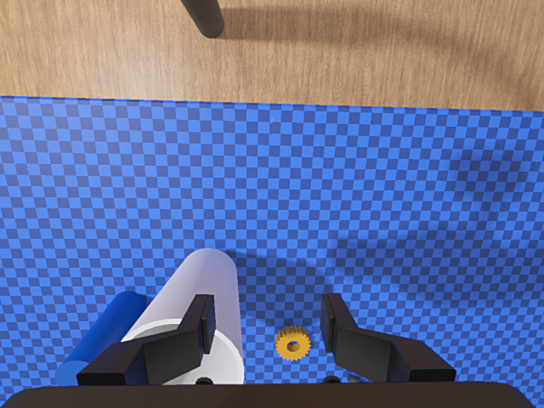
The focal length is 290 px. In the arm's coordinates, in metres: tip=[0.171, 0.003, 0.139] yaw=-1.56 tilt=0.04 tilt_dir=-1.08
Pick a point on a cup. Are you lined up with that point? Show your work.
Cup: at (176, 300)
Where the gripper would land: (261, 215)
Gap right in the picture ≈ -0.052 m
Gap up in the picture ≈ -0.021 m
Picture right, in the arm's axes = (cos(yaw), sin(yaw)) = (cos(-1.56), sin(-1.56)) = (0.011, -1.000)
Picture up, in the arm's axes = (-sin(yaw), cos(yaw)) = (1.000, 0.011)
Move = gap right × picture right + gap up × picture up = -0.052 × (0.011, -1.000) + (-0.021) × (1.000, 0.011) = (-0.022, 0.052) m
Target = tip + move = (0.171, 0.003) + (-0.022, 0.052) = (0.149, 0.055) m
Distance to move = √((-0.022)² + 0.052²) = 0.056 m
Lined up (within 0.02 m)? 0.056 ≥ 0.02, so no
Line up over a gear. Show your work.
Gear: at (295, 348)
Where the gripper would land: (261, 215)
Gap right in the picture ≈ 0.032 m
Gap up in the picture ≈ -0.137 m
Picture right, in the arm's axes = (cos(yaw), sin(yaw)) = (cos(-1.56), sin(-1.56)) = (0.011, -1.000)
Picture up, in the arm's axes = (-sin(yaw), cos(yaw)) = (1.000, 0.011)
Move = gap right × picture right + gap up × picture up = 0.032 × (0.011, -1.000) + (-0.137) × (1.000, 0.011) = (-0.137, -0.034) m
Target = tip + move = (0.171, 0.003) + (-0.137, -0.034) = (0.034, -0.031) m
Distance to move = √((-0.137)² + (-0.034)²) = 0.141 m
Lined up already (within 0.02 m)? 0.141 ≥ 0.02, so no
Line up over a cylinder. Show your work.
Cylinder: at (102, 335)
Where the gripper would land: (261, 215)
Gap right in the picture ≈ -0.119 m
Gap up in the picture ≈ -0.072 m
Picture right, in the arm's axes = (cos(yaw), sin(yaw)) = (cos(-1.56), sin(-1.56)) = (0.011, -1.000)
Picture up, in the arm's axes = (-sin(yaw), cos(yaw)) = (1.000, 0.011)
Move = gap right × picture right + gap up × picture up = -0.119 × (0.011, -1.000) + (-0.072) × (1.000, 0.011) = (-0.073, 0.118) m
Target = tip + move = (0.171, 0.003) + (-0.073, 0.118) = (0.098, 0.121) m
Distance to move = √((-0.073)² + 0.118²) = 0.139 m
Lined up already (within 0.02 m)? 0.139 ≥ 0.02, so no
